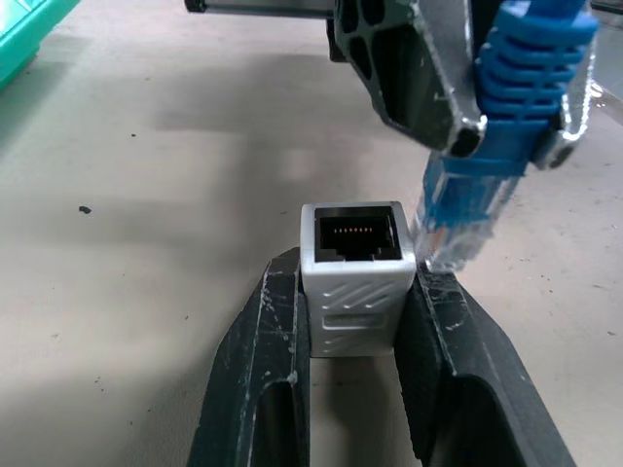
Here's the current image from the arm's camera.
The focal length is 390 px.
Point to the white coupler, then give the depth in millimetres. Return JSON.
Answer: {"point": [352, 277], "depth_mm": 73}
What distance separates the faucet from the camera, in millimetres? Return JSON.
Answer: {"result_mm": null}
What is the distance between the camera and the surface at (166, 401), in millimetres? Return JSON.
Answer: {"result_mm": 82}
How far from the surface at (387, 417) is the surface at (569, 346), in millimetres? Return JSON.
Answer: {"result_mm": 51}
